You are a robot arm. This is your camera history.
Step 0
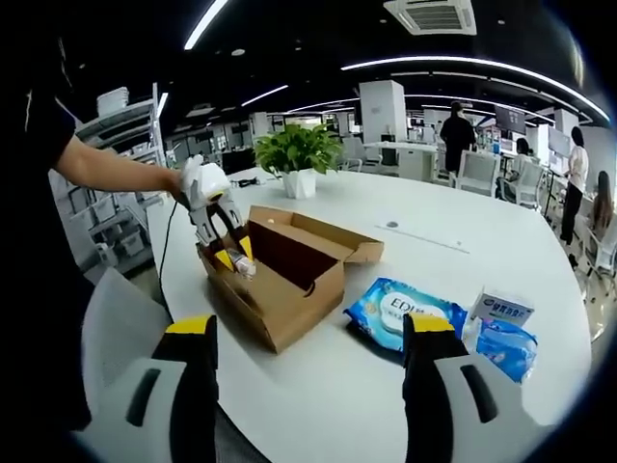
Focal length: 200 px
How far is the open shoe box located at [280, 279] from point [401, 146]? ~3367 millimetres
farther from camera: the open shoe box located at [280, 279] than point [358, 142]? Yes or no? No
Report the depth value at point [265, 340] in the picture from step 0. ~270 millimetres
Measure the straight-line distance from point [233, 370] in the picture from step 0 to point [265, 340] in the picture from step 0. ~73 millimetres
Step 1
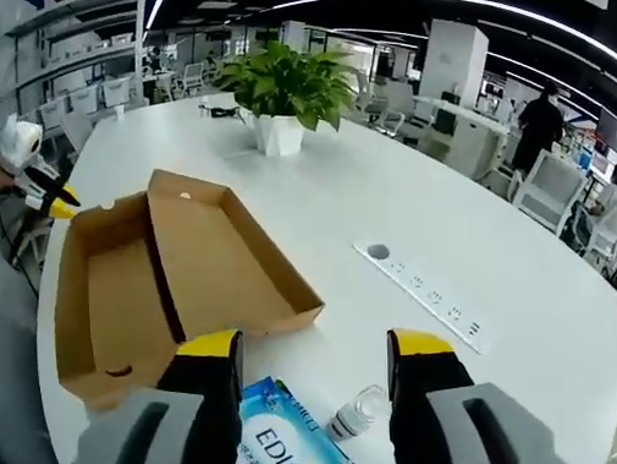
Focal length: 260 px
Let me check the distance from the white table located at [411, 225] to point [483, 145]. ~2637 millimetres
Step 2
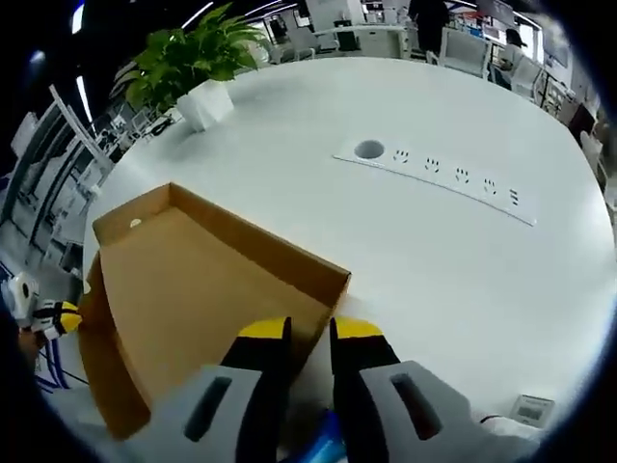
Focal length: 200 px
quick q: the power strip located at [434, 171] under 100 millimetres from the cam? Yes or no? No
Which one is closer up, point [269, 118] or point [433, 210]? Point [433, 210]
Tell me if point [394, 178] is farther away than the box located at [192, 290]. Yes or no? Yes
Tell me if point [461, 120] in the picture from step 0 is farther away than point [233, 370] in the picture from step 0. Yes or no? Yes
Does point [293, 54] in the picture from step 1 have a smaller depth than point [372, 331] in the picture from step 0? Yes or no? No
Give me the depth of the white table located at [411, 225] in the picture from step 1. ~518 millimetres
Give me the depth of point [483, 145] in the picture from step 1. ~2280 millimetres
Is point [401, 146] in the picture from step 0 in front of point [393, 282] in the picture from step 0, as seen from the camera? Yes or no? No
